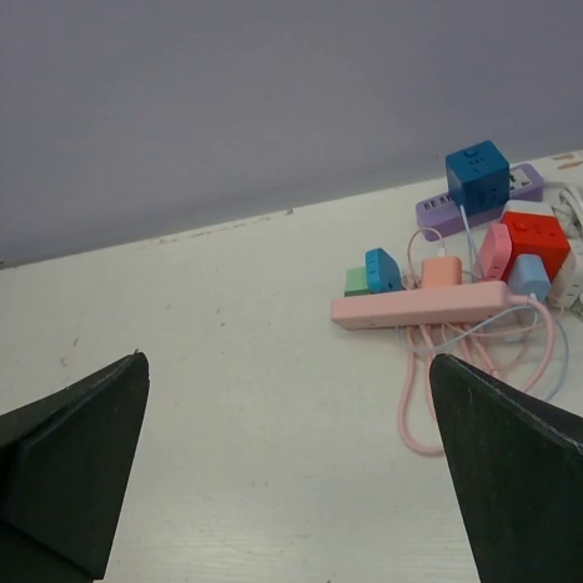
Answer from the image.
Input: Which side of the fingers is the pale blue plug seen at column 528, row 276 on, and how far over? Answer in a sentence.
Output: The lateral offset of the pale blue plug seen at column 528, row 276 from the gripper fingertips is 23.5 cm right.
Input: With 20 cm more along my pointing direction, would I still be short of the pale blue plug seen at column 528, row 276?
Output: yes
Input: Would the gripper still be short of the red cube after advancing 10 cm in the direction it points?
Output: yes
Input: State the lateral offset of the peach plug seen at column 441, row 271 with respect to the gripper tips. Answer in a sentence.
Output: For the fingers to line up with the peach plug seen at column 441, row 271, the hand should shift 16.2 cm right.
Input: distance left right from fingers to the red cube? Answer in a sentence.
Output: Seen from the wrist camera, the red cube is offset from the fingertips by 25.1 cm right.
